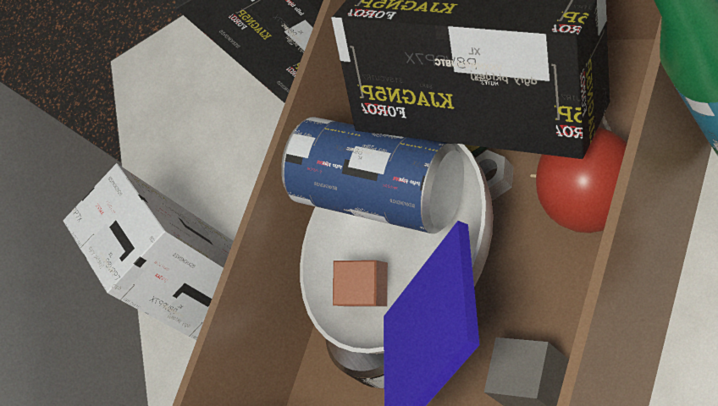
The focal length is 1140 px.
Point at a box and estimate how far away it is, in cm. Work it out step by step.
Location: (477, 71)
Edges: (345, 79), (608, 79)
Apparent size = 608 − 345 = 263 px
Physical size ≈ 18.2 cm
Depth = focal length × physical size ÷ apparent size = 1140 × 18.2 ÷ 263 = 78.9 cm
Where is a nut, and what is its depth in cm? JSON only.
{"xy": [501, 174], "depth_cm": 88.9}
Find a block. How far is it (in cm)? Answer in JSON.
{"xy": [525, 373], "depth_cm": 77.9}
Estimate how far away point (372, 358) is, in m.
0.856
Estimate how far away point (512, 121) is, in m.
0.765
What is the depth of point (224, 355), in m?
0.859
